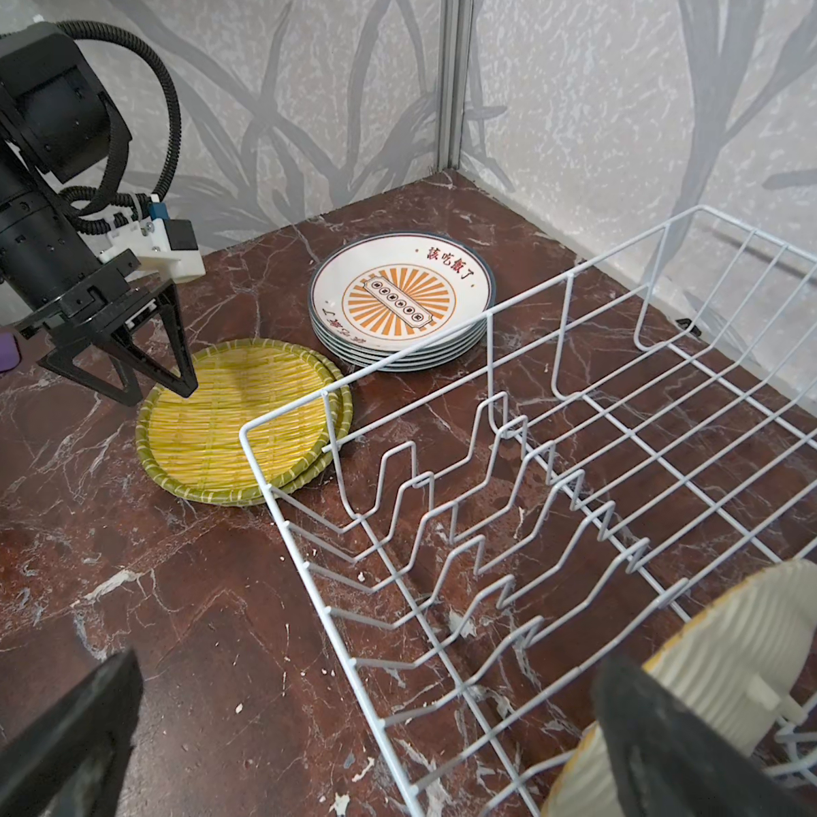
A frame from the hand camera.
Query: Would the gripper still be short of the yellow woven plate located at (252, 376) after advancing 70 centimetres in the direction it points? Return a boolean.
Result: False
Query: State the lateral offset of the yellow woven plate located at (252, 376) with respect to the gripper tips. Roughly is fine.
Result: Left: 11 centimetres
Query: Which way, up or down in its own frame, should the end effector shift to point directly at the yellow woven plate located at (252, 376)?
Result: Down
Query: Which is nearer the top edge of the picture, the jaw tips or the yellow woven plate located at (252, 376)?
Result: The yellow woven plate located at (252, 376)
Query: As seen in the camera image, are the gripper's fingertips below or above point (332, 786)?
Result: Above
